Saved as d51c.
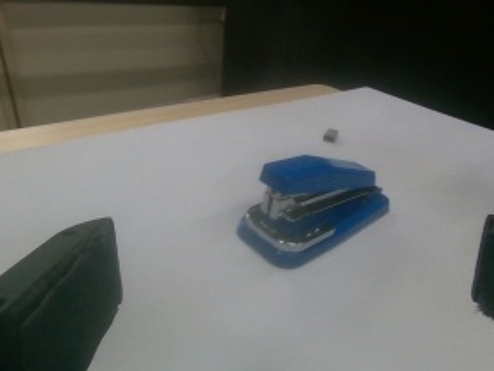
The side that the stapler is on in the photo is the right.
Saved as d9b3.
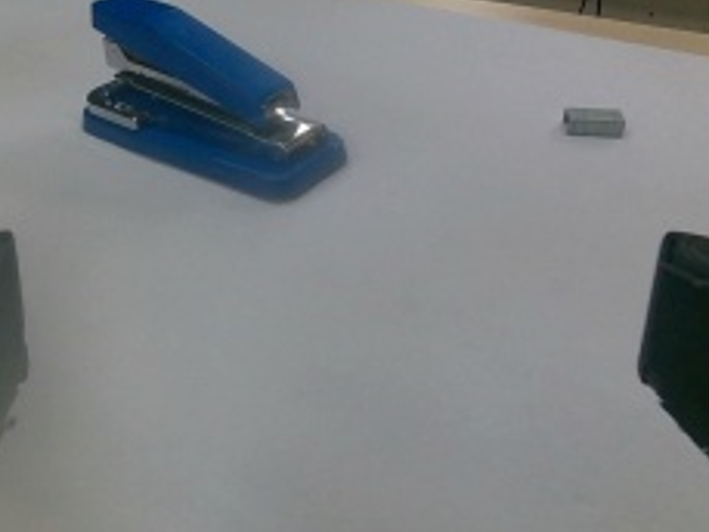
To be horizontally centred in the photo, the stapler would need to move right.
